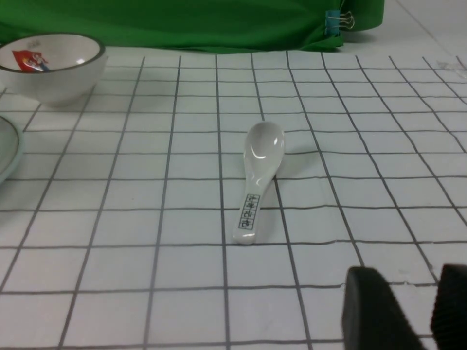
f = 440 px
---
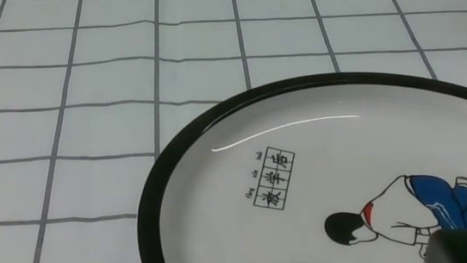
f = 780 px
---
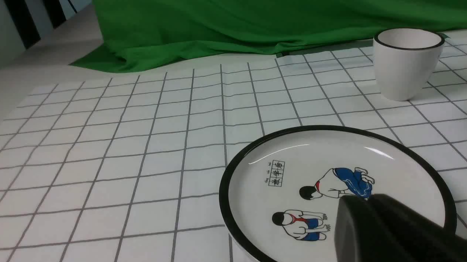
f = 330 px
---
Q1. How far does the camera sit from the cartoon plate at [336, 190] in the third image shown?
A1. 30.7 cm.

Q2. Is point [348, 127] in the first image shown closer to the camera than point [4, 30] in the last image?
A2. Yes.

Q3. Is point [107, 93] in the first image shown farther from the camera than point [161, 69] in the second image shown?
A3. Yes.

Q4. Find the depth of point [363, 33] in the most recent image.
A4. 60.0 cm.

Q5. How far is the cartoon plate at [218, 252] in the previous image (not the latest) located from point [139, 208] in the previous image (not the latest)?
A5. 3.6 cm.

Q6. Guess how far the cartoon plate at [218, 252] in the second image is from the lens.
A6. 30.2 cm.

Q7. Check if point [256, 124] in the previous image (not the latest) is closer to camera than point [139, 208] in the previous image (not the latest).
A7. No.

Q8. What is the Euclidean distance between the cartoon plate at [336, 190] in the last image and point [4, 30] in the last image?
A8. 80.5 cm.

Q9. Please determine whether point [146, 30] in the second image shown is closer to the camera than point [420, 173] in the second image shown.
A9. No.

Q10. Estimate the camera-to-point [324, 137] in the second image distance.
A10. 35.4 cm.

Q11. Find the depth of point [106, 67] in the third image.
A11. 62.4 cm.

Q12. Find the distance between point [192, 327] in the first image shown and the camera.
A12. 26.3 cm.

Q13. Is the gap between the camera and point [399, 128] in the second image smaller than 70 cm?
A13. Yes.

